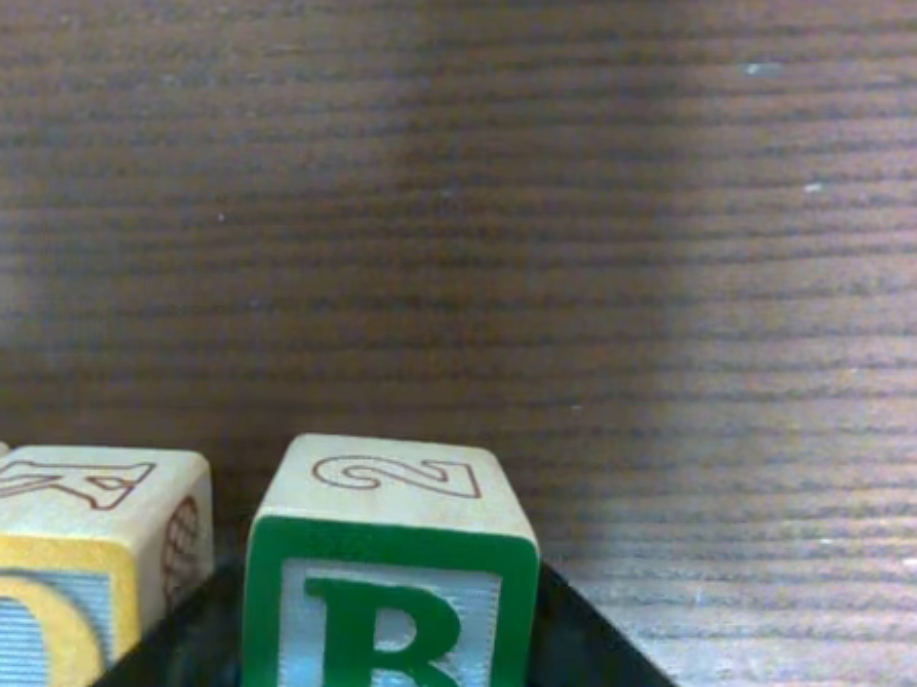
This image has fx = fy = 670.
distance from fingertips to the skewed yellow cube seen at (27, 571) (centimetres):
4.5
